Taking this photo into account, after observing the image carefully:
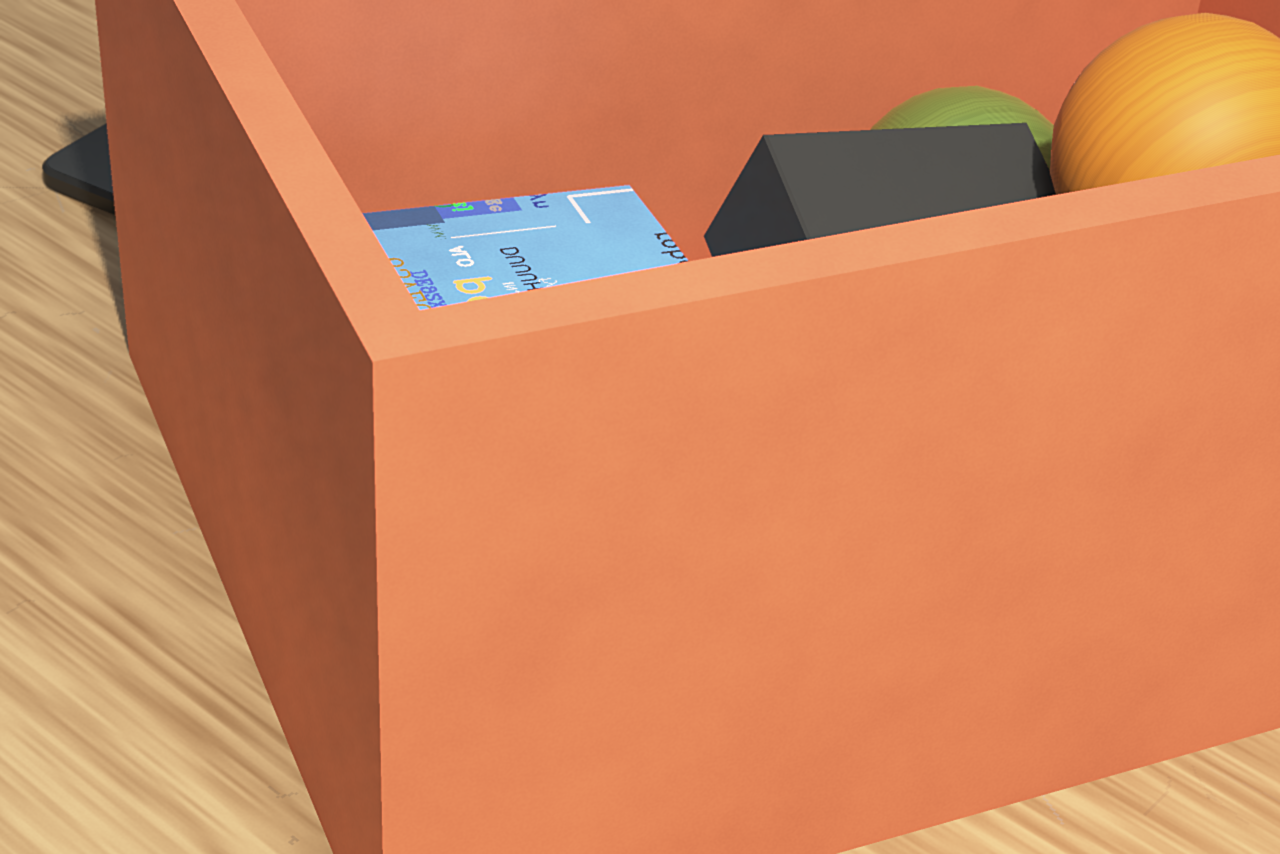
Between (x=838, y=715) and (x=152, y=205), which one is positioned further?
(x=152, y=205)

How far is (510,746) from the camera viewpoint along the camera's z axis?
0.486 metres

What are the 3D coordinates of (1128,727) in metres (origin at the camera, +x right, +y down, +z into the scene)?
(0.122, 0.075, 0.570)

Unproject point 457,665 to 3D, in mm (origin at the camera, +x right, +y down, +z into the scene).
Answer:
(-37, 49, 466)

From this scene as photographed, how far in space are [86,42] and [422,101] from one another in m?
0.244

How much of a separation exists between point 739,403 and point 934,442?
5.2 centimetres

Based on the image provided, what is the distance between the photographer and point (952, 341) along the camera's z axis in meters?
0.468

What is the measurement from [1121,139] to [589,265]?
0.152 meters

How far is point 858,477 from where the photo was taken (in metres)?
0.480

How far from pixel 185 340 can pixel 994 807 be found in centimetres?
24.1

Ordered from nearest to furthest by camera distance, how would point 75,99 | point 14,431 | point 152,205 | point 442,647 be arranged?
point 442,647, point 152,205, point 14,431, point 75,99

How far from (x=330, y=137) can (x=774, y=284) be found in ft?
0.870

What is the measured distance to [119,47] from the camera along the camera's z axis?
60.9 centimetres

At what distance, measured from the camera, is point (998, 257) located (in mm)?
460

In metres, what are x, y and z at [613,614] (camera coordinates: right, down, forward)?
(-0.006, 0.039, 0.475)

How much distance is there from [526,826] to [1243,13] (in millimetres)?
404

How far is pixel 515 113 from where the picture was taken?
693 millimetres

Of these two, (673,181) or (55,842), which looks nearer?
(55,842)

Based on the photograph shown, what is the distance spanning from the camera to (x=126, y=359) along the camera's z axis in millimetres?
702

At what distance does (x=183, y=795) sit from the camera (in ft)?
1.827

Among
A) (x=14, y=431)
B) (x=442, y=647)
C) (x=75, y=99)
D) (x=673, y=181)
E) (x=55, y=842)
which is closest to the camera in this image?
(x=442, y=647)

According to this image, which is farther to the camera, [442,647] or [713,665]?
[713,665]

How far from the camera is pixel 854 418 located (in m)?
0.470
